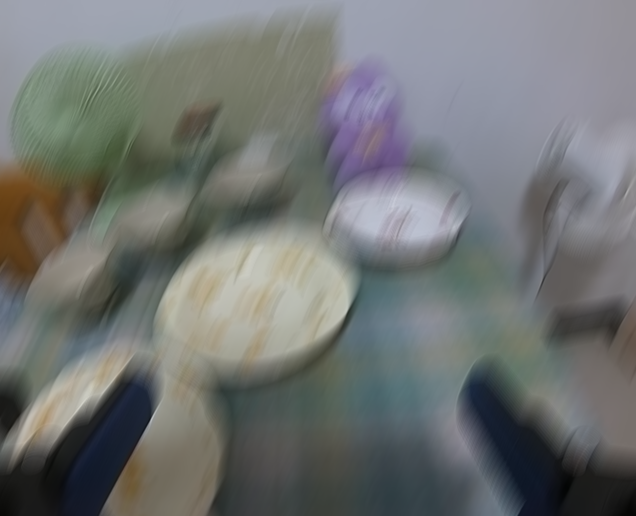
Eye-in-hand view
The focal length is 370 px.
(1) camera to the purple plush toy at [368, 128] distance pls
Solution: 0.563 m
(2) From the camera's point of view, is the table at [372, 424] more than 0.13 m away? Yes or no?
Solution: yes
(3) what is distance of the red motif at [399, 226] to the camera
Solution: 0.482 m
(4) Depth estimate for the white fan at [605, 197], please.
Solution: 0.539 m
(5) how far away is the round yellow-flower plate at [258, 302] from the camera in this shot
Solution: 0.393 m
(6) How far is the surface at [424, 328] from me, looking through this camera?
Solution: 0.347 m
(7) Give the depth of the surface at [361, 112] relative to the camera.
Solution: 0.566 m
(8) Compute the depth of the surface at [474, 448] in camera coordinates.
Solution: 0.243 m
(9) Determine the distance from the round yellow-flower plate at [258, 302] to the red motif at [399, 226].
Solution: 0.215 m
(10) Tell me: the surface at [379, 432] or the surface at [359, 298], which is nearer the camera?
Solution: the surface at [379, 432]
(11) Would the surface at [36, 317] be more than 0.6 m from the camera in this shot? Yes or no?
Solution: no
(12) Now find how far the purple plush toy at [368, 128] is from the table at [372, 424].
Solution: 0.448 m
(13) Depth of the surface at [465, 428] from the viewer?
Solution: 0.259 m
